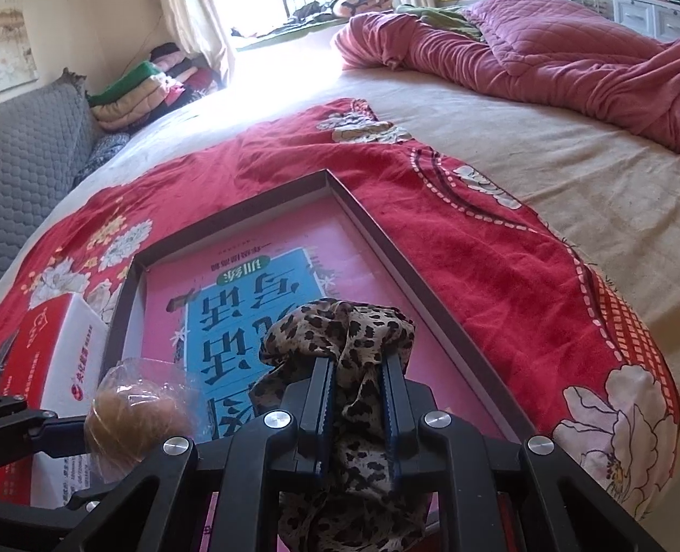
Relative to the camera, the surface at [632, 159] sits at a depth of twenty-six centimetres.
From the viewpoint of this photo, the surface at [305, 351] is eleven centimetres away.
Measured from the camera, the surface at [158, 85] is one hundred forty-seven centimetres away.
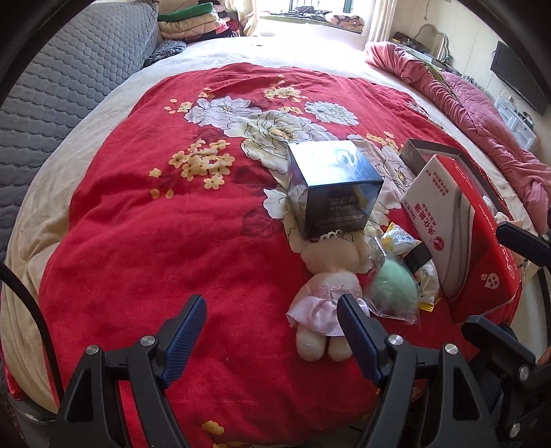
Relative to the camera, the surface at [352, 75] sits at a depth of fifty-five centimetres.
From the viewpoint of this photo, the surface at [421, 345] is fifteen centimetres away.
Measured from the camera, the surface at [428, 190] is nineteen centimetres away.
